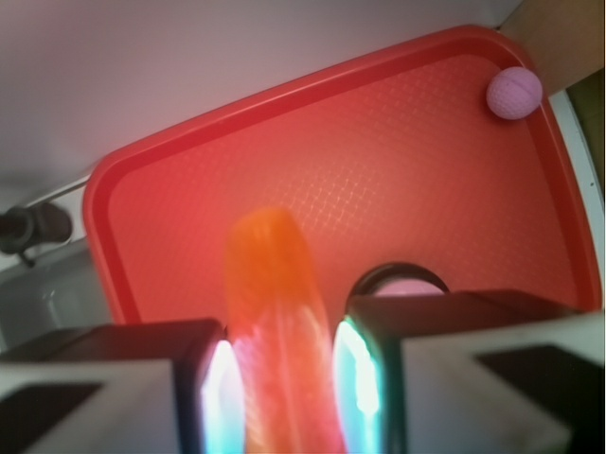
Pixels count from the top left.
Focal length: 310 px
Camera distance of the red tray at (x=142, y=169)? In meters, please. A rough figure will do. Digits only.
0.28
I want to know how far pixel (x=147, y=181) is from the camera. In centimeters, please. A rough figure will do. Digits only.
28
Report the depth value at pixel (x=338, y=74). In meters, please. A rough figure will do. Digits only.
0.26
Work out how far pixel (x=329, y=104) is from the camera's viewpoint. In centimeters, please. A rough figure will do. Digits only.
27
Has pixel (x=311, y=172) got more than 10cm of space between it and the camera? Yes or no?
yes
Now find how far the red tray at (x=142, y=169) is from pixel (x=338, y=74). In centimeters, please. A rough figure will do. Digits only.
19
